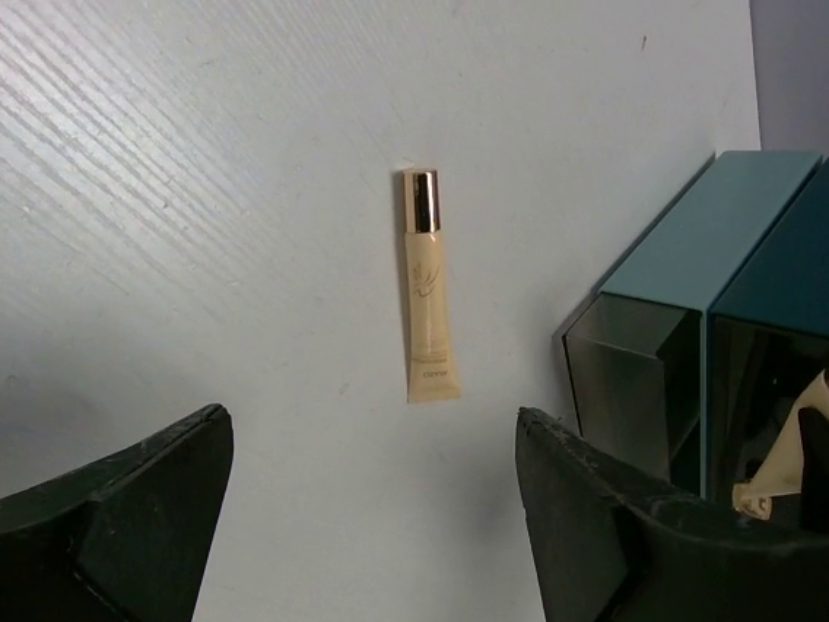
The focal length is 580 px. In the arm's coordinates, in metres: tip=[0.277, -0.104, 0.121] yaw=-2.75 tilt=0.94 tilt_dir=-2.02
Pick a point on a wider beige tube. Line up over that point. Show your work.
Wider beige tube: pixel (434, 375)
Spot straight below the gripper: (179, 338)
Error right in the picture ~ 0.133 m
Error up in the picture ~ -0.046 m
Picture right, in the arm's axes = (cos(yaw), sin(yaw)) = (cos(-2.75), sin(-2.75)) = (-0.924, -0.382)
Picture up, in the arm's axes = (-sin(yaw), cos(yaw)) = (0.382, -0.924)
Move = error right * picture right + error up * picture up = 0.133 * (-0.924, -0.382) + (-0.046) * (0.382, -0.924) = (-0.140, -0.008) m
New position = tip + move = (0.277, -0.104) + (-0.140, -0.008) = (0.137, -0.112) m
Distance to move = sqrt((-0.140)**2 + (-0.008)**2) = 0.140 m
Lined up already (within 0.02 m)? 0.140 >= 0.02, so no
